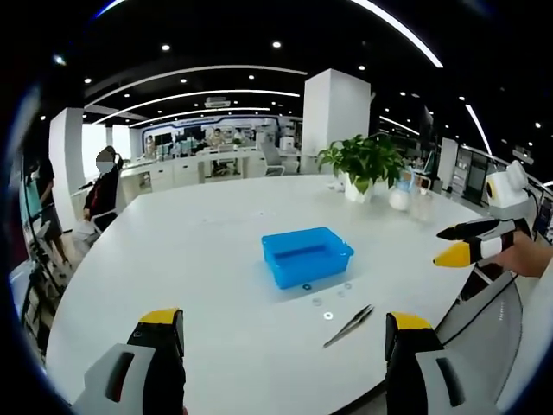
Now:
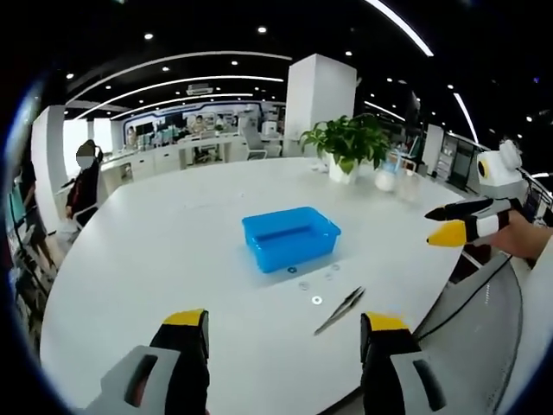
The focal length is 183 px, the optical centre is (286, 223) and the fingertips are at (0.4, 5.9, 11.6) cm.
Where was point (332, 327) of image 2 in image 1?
[340, 341]
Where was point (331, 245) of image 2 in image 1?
[344, 264]
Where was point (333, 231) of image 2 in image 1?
[347, 251]
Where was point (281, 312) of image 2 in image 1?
[294, 325]
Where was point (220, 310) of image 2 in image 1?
[234, 322]
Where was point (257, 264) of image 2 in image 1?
[275, 281]
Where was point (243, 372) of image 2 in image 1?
[253, 378]
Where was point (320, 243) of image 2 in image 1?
[334, 262]
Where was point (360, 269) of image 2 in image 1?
[372, 287]
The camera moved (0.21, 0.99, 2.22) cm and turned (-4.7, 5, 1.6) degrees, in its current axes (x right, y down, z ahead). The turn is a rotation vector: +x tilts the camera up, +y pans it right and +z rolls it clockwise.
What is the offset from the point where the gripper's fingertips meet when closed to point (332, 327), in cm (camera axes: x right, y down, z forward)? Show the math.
Same point in image 1: (340, 341)
Lens distortion: too large to triangulate
Depth by eye: about 22.7 cm
Right of the camera: about 6.7 cm
Down from the camera: about 15.0 cm
From the fingertips = (right, down, depth) - fingertips = (6.7, 15.0, 22.7) - (0.4, 5.9, 11.6) = (6.3, 9.1, 11.1) cm
Would the fingertips close on that exact spot? no
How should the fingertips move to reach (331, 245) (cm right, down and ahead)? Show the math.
Same point in image 1: (344, 264)
Lens distortion: small
Without the rotation = (344, 264) rotated by (4.7, -5, -1.6) degrees = (327, 246)
Shift in x = 327 - 331 = -4 px, too small to triangulate
Depth by eye: about 35.9 cm
Right of the camera: about 9.1 cm
Down from the camera: about 4.4 cm
From the fingertips = (right, down, depth) - fingertips = (9.1, 4.4, 35.9) - (0.4, 5.9, 11.6) = (8.7, -1.5, 24.3) cm
Would the fingertips close on that exact spot? no
